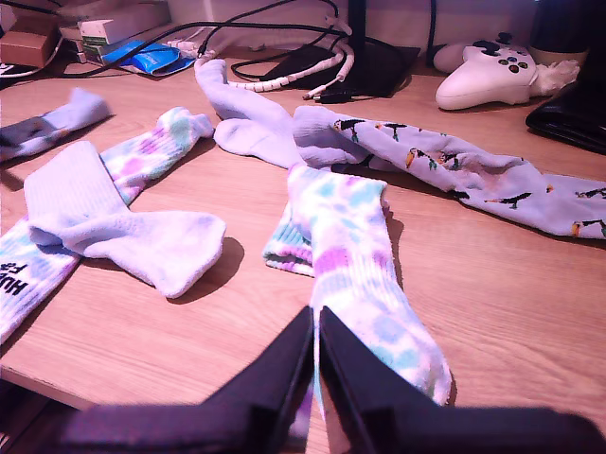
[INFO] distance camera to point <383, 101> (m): 0.515
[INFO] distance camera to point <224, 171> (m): 0.403
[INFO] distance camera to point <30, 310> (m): 0.269
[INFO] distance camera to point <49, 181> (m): 0.366
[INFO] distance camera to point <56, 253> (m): 0.307
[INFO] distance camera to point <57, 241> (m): 0.303
